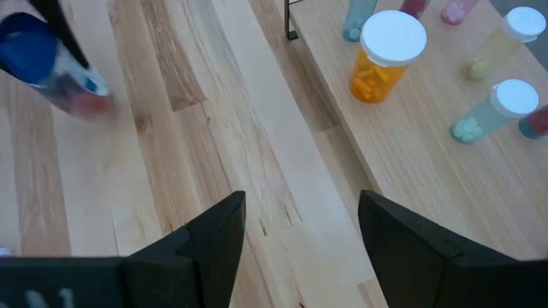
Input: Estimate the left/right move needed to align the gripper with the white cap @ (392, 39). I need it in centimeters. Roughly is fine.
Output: With respect to the gripper tips, the lateral displacement of the white cap @ (392, 39) is 7 centimeters right.
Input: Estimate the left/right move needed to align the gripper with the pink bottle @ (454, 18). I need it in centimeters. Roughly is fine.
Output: With respect to the gripper tips, the lateral displacement of the pink bottle @ (454, 18) is 17 centimeters right.
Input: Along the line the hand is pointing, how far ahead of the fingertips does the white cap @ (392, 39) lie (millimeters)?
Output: The along-axis distance from the fingertips to the white cap @ (392, 39) works out to 117 millimeters.
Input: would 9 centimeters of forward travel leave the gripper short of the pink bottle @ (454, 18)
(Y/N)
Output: Y.
